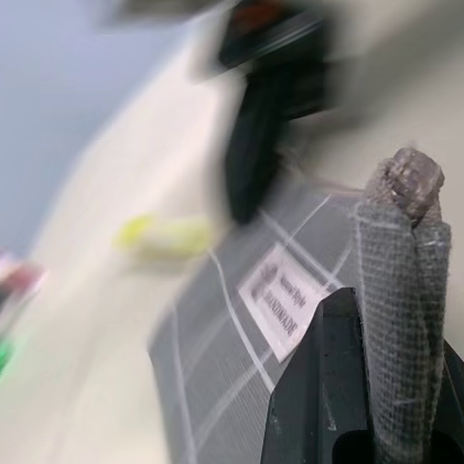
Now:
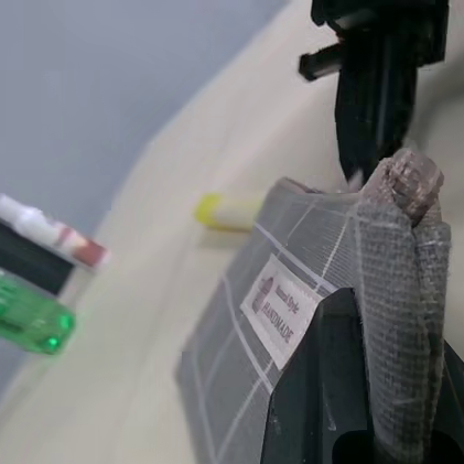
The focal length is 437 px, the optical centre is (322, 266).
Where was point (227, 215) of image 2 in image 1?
[154, 237]
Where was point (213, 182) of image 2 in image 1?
[144, 200]
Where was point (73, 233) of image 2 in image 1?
[5, 255]
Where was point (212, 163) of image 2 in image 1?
[143, 180]
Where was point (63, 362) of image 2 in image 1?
[1, 393]
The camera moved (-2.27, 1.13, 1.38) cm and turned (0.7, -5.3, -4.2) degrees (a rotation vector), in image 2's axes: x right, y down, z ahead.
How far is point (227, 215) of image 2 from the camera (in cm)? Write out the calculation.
Match in image 1: (154, 237)
Lens distortion: small
Corrected for the turn = (154, 237) rotated by (-0.7, 5.3, 4.2) degrees = (201, 233)
Disparity in x = 201 - 227 = -26 px
Pixels from centre = 201 - 322 = -121 px
Depth = (focal length * move right - pixels from centre * move ahead) / disparity = (437 * (-2.27) - (-121) * 1.38) / (-26) = (-991.99 - (-166.98)) / (-26) = -825.01 / (-26) = 31.7 cm
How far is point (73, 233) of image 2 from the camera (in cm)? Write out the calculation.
Match in image 1: (5, 255)
Lens distortion: too large to triangulate
Depth ~ 53.6 cm
